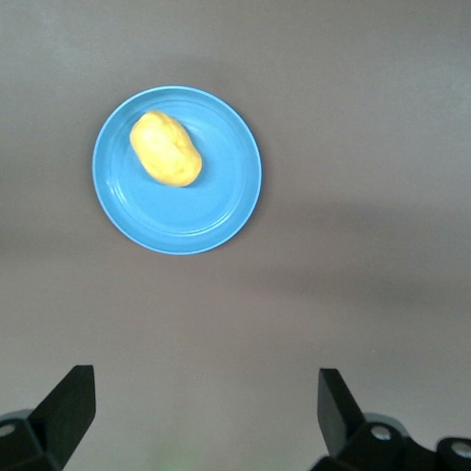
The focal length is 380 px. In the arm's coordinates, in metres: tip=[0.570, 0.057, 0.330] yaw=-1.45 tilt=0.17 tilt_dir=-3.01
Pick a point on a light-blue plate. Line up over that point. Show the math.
Light-blue plate: pixel (194, 218)
Spot straight below the gripper: (223, 211)
Offset right in the image ≈ -0.036 m
Offset up in the image ≈ -0.009 m
Image right, in the arm's axes = (cos(yaw), sin(yaw)) = (cos(-1.45), sin(-1.45)) = (0.121, -0.993)
Image up, in the arm's axes = (-sin(yaw), cos(yaw)) = (0.993, 0.121)
Move = offset right × image right + offset up × image up = -0.036 × (0.121, -0.993) + (-0.009) × (0.993, 0.121) = (-0.013, 0.035) m
New position = tip + move = (0.570, 0.057) + (-0.013, 0.035) = (0.557, 0.092) m
Distance to move = √((-0.013)² + 0.035²) = 0.037 m
Already lined up (within 0.02 m)? 0.037 ≥ 0.02, so no
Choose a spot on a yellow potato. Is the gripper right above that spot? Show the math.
Yellow potato: pixel (161, 142)
Spot straight below the gripper: (223, 211)
Offset right in the image ≈ -0.064 m
Offset up in the image ≈ 0.086 m
Image right, in the arm's axes = (cos(yaw), sin(yaw)) = (cos(-1.45), sin(-1.45)) = (0.121, -0.993)
Image up, in the arm's axes = (-sin(yaw), cos(yaw)) = (0.993, 0.121)
Move = offset right × image right + offset up × image up = -0.064 × (0.121, -0.993) + 0.086 × (0.993, 0.121) = (0.078, 0.074) m
New position = tip + move = (0.570, 0.057) + (0.078, 0.074) = (0.648, 0.131) m
Distance to move = √(0.078² + 0.074²) = 0.108 m
Lined up (within 0.02 m)? 0.108 ≥ 0.02, so no
